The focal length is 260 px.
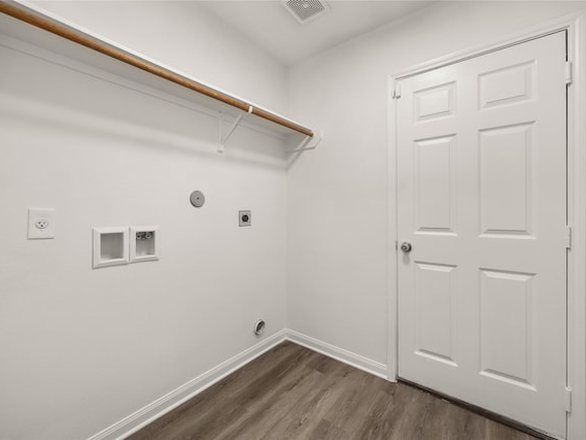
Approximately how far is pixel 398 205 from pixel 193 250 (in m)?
1.34

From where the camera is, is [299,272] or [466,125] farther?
[299,272]

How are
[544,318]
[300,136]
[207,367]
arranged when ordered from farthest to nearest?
[300,136] > [207,367] > [544,318]

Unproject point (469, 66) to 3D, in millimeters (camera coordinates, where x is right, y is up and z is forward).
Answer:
(1000, 868, 1443)

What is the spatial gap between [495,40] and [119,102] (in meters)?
1.98

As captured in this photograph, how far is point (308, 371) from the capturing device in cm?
185

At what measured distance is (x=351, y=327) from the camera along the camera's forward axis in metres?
1.94

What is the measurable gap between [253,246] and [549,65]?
1.99 m

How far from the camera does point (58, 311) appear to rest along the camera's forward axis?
3.78ft

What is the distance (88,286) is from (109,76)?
992 millimetres

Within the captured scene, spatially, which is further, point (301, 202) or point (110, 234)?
point (301, 202)

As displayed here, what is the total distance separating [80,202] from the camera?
1201 mm

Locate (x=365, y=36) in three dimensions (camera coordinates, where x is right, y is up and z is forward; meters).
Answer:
(0.52, 1.30, 1.84)

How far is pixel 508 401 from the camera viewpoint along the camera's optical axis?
4.46ft

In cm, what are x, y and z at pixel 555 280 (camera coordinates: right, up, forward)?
(129, -30, 124)

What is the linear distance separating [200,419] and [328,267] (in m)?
1.22

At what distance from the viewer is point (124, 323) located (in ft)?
4.40

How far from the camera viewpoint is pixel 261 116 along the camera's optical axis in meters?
1.67

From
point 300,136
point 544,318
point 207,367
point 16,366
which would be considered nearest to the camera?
point 16,366

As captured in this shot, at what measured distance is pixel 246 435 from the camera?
1.34m

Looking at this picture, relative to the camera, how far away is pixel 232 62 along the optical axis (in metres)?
1.85

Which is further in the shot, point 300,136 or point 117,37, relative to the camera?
point 300,136

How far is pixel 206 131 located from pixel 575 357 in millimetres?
2291
